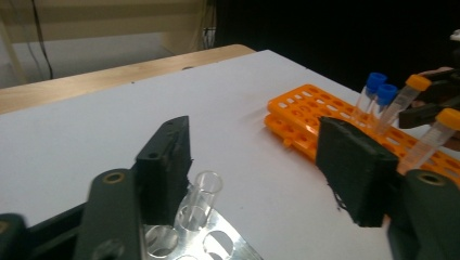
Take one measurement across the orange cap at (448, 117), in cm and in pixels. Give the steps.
Actual size ≈ 1.6 cm
Endpoints: (448, 108), (448, 126)
Apparent size = 126 − 108 = 18 px
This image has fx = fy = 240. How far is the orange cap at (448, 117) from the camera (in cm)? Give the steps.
Distance from the camera = focal length × actual size ÷ apparent size = 240 × 1.6 ÷ 18 = 21.3 cm
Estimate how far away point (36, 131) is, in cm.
27.9
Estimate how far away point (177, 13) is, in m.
1.62
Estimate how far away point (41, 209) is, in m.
0.21
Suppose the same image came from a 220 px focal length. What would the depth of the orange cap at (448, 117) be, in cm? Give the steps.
Distance from the camera = focal length × actual size ÷ apparent size = 220 × 1.6 ÷ 18 = 19.6 cm
